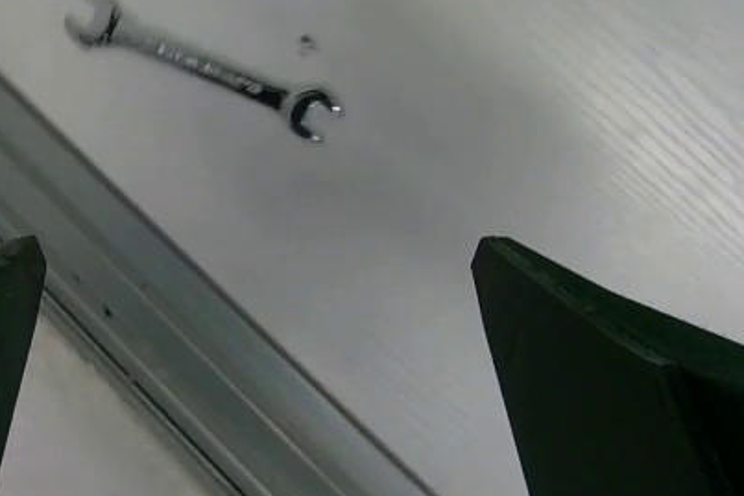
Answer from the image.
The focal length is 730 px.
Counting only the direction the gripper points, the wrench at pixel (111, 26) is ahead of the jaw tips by 20 centimetres.
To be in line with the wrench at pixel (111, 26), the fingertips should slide 7 centimetres to the left.
